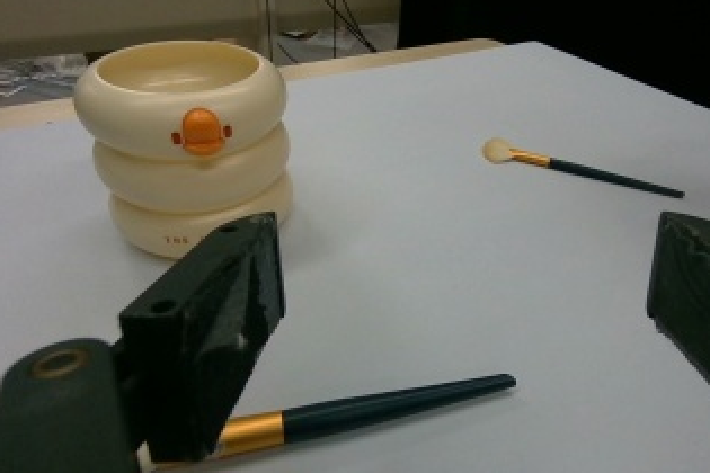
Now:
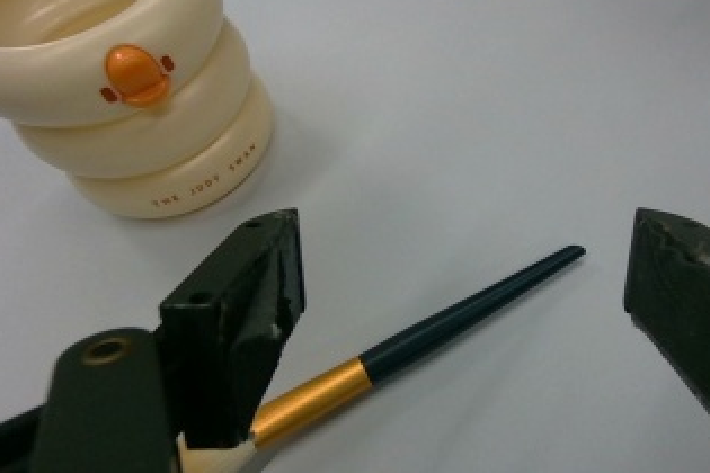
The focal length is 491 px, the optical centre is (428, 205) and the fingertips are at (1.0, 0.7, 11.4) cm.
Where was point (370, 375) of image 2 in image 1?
[286, 431]
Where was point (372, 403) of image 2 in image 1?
[277, 462]
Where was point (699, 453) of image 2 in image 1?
out of view
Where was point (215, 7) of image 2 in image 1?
[277, 109]
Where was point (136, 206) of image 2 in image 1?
[150, 237]
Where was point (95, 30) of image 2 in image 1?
[189, 94]
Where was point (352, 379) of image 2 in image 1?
[266, 428]
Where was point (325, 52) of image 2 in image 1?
[351, 178]
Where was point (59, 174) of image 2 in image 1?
[104, 195]
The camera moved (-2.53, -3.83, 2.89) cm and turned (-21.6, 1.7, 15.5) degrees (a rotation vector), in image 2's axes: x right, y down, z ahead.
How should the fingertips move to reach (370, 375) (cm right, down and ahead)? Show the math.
Same point in image 1: (286, 431)
Lens distortion: small
With the camera's turn undone = (286, 431) rotated by (21.6, -1.7, -15.5) degrees = (321, 262)
Parallax in y = 262 - 375 = -113 px
Pixels from centre = 262 - 205 = 57 px
Depth = (focal length * move down - pixels from centre * move ahead) / parallax = (491 * (-3.83) - 57 * 2.89) / (-113) = (-1880.53 - 164.73) / (-113) = -2045.26 / (-113) = 18.1 cm
Right of the camera = (x - centre x) * depth / focal length = (370 - 428) * 18.1 / 491 = -2.1 cm
Down from the camera = (y - centre y) * depth / focal length = (375 - 205) * 18.1 / 491 = 6.3 cm
Offset = (right, down, depth) - fingertips = (-2.1, 6.3, 18.1) - (1.0, 0.7, 11.4) = (-3.1, 5.6, 6.7) cm
Is that point where the fingertips would close? no
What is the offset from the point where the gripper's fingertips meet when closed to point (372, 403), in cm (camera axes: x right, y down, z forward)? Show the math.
Same point in image 1: (277, 462)
Lens distortion: small
With the camera's turn undone = (277, 462) rotated by (21.6, -1.7, -15.5) degrees = (323, 288)
Parallax in y = 288 - 403 = -115 px
Pixels from centre = 288 - 205 = 83 px
Depth = (focal length * move down - pixels from centre * move ahead) / parallax = (491 * (-3.83) - 83 * 2.89) / (-115) = (-1880.53 - 239.87) / (-115) = -2120.4 / (-115) = 18.4 cm
Right of the camera = (x - centre x) * depth / focal length = (372 - 428) * 18.4 / 491 = -2.1 cm
Down from the camera = (y - centre y) * depth / focal length = (403 - 205) * 18.4 / 491 = 7.4 cm
Offset = (right, down, depth) - fingertips = (-2.1, 7.4, 18.4) - (1.0, 0.7, 11.4) = (-3.1, 6.7, 7.0) cm
Is that point where the fingertips would close? no
